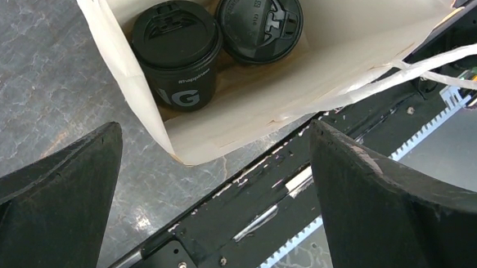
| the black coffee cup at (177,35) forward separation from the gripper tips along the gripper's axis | 0.16 m |
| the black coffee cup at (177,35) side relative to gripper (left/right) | left |
